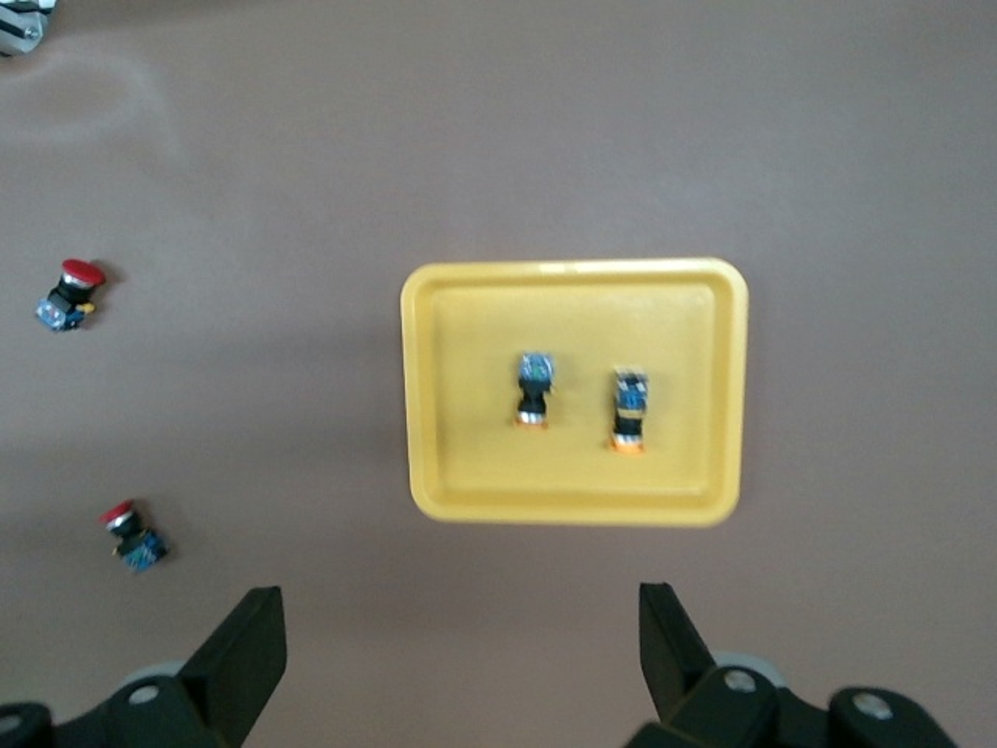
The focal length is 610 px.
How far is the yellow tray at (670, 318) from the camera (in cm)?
60.5
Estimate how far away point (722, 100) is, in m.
0.563
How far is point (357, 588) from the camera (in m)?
0.693
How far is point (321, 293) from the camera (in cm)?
63.9
